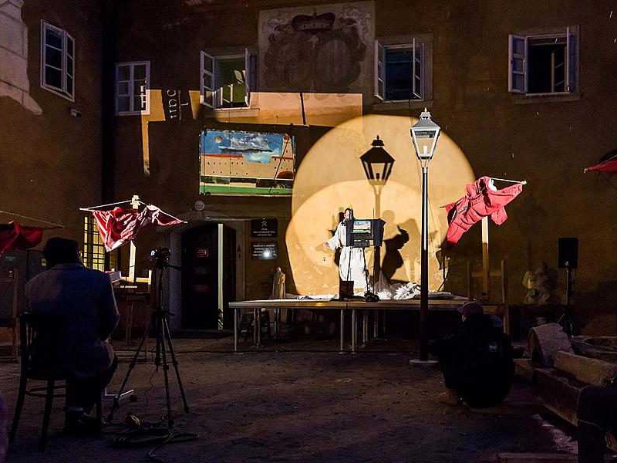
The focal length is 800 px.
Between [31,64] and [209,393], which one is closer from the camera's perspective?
[209,393]

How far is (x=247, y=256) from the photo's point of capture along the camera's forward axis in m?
14.2

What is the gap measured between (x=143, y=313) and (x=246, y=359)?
14.6ft

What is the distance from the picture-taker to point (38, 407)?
684cm

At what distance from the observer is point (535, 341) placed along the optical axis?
6579mm

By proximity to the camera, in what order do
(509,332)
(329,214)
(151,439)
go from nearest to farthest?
(151,439)
(509,332)
(329,214)

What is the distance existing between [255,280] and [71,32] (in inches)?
215

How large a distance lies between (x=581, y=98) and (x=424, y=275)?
524 cm

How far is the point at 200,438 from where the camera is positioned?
5.44 meters

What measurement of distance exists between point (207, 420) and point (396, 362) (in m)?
4.45

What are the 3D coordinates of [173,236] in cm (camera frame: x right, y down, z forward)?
(-253, 9, 1488)

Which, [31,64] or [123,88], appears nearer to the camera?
[31,64]

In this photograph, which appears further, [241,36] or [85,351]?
[241,36]

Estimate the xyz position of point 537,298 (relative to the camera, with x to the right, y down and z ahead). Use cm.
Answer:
(359, 105, 1248)

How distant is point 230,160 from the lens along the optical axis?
1429 centimetres

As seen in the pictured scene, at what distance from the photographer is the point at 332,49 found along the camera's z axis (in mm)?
14061

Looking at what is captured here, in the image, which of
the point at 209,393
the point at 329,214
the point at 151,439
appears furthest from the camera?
the point at 329,214

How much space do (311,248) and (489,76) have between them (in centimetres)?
418

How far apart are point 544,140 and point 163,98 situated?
690cm

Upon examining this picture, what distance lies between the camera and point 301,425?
5965 millimetres

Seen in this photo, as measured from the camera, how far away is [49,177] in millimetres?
13369

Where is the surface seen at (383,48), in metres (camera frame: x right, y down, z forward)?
(1.31, -3.20, 13.89)

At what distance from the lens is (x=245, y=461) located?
4.83 m
